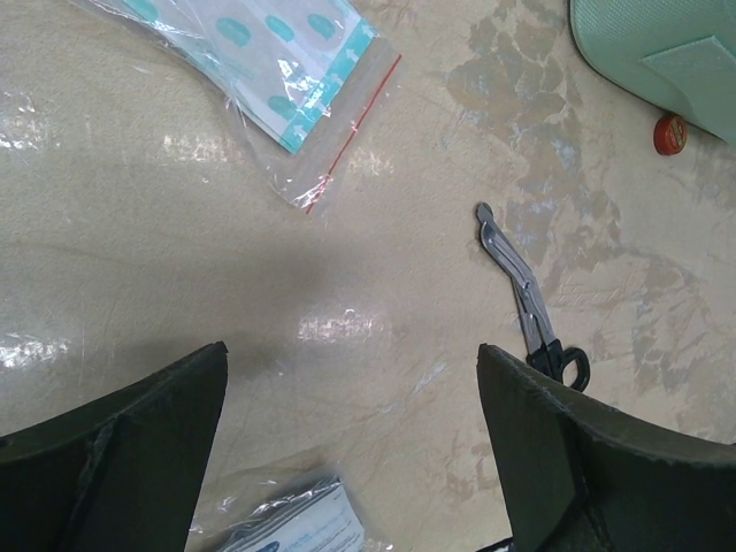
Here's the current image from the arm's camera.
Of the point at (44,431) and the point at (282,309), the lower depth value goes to the point at (44,431).
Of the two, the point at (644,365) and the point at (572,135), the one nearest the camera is the point at (572,135).
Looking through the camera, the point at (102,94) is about 0.153 m away.
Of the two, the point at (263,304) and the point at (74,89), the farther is the point at (263,304).
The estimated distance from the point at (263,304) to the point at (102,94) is 0.095 m.
